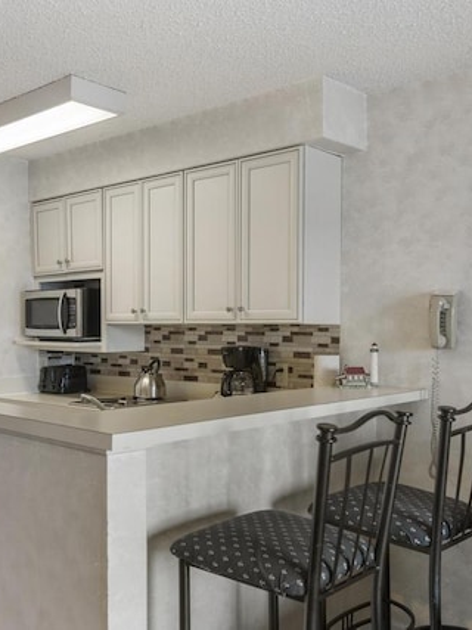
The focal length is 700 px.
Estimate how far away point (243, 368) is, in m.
3.600
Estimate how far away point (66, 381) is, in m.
4.465
